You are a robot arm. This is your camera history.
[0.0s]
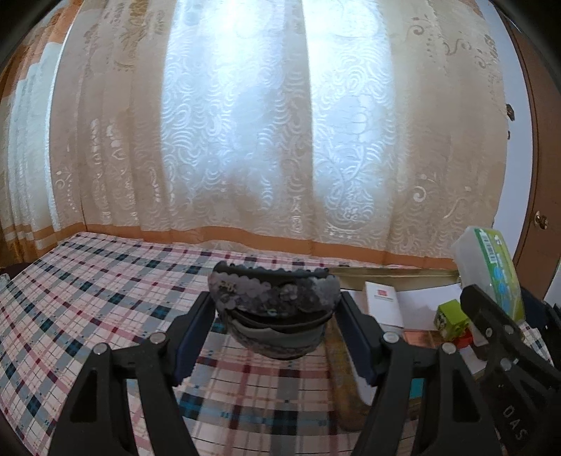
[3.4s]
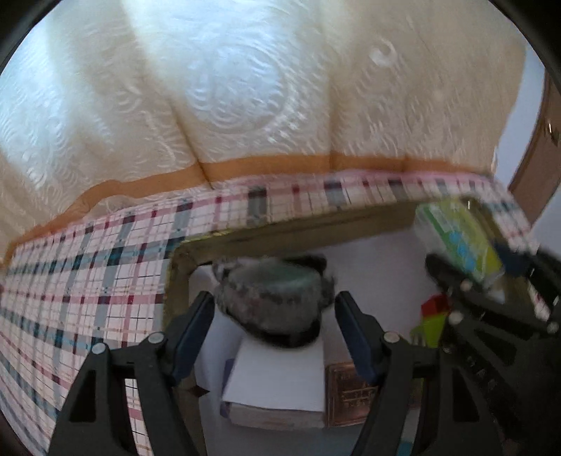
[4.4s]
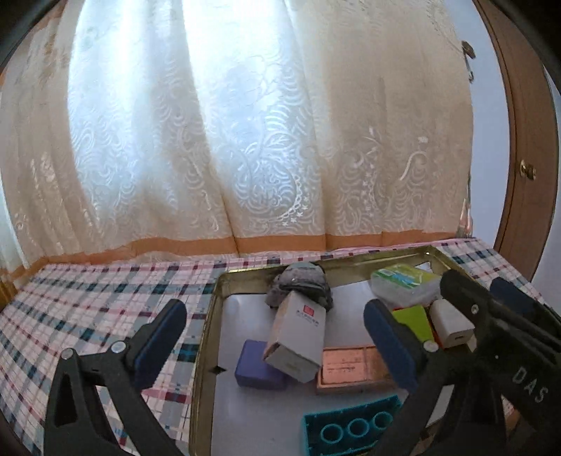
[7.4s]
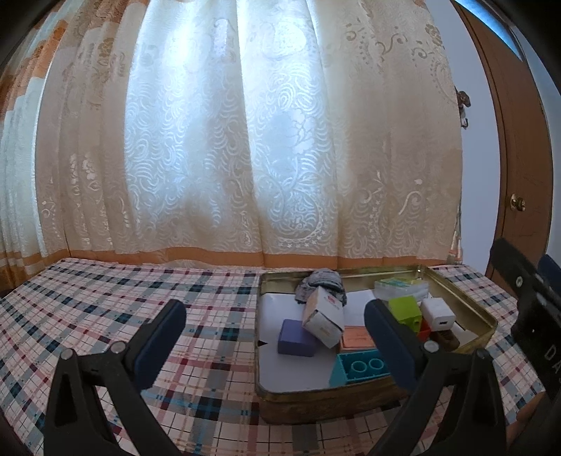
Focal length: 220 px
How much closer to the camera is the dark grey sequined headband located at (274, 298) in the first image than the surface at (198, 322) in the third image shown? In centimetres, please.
13.1 cm.
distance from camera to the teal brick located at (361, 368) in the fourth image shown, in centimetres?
13.9 cm.
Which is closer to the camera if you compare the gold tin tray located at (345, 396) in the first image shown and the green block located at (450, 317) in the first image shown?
The gold tin tray.
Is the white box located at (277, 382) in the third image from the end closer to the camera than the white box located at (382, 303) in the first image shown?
Yep.
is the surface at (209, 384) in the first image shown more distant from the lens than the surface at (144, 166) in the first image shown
Nope.
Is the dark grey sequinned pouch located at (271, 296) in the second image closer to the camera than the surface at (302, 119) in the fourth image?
Yep.
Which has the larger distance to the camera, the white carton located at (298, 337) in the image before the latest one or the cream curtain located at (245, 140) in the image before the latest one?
The cream curtain.
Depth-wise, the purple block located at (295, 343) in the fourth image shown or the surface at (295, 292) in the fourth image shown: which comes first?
The purple block located at (295, 343) in the fourth image shown.
